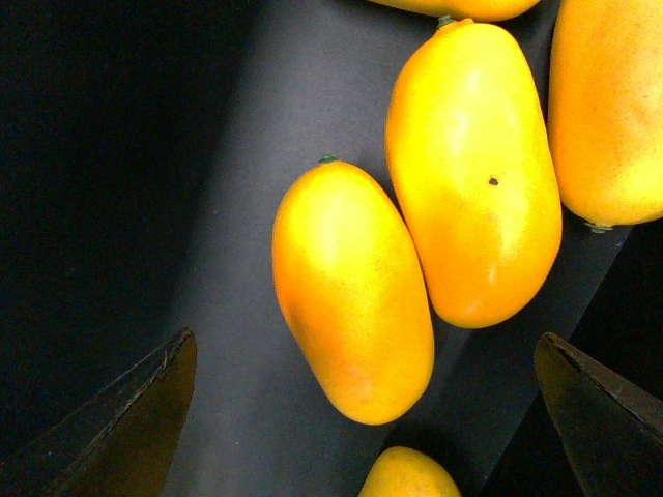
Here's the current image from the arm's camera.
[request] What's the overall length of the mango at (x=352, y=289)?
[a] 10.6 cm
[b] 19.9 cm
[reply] [a]
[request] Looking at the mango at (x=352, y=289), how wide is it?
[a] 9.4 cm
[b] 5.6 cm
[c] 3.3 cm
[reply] [b]
